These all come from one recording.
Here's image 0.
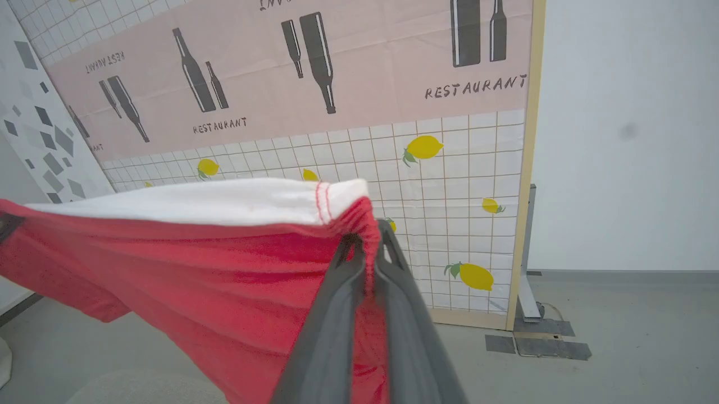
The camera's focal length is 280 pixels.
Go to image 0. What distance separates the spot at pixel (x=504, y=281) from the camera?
Approx. 620mm

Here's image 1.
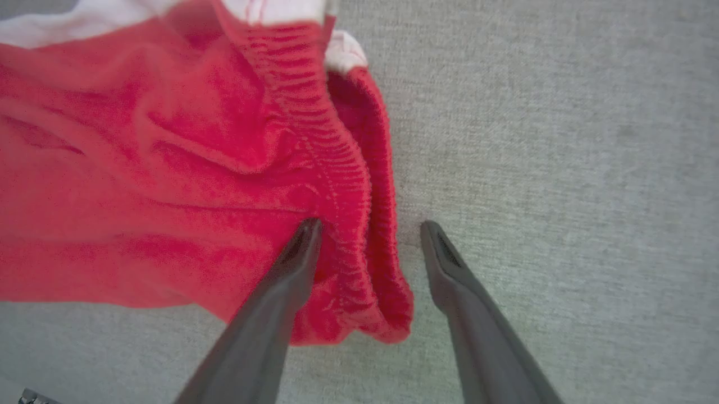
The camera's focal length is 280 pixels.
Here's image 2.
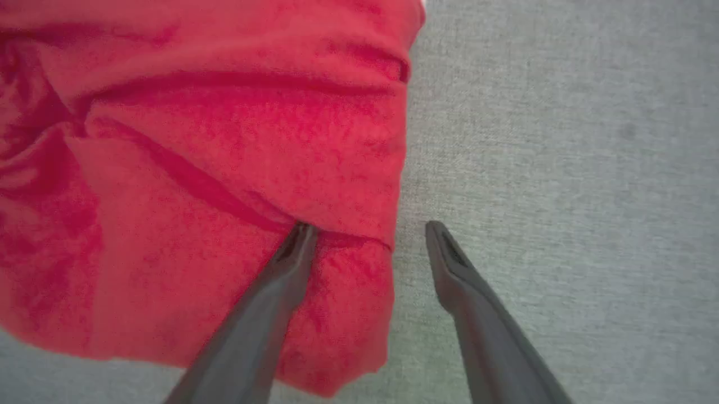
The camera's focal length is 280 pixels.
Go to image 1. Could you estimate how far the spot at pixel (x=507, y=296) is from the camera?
Approx. 101mm

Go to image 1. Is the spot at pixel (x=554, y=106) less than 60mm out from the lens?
No

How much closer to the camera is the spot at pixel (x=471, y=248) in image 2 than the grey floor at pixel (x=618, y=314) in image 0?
535mm

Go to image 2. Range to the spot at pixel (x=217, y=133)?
Approx. 107mm

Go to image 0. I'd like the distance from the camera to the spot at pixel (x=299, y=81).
Approx. 531mm

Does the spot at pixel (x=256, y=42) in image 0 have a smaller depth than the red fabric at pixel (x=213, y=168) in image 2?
No

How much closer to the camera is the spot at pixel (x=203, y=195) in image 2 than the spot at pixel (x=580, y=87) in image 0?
420mm

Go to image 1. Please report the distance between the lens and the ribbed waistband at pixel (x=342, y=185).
Approx. 101mm

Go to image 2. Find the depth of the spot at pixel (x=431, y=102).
Approx. 115mm

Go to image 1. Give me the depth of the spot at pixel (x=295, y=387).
Approx. 118mm

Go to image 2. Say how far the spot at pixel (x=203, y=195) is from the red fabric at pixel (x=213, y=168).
Approx. 14mm

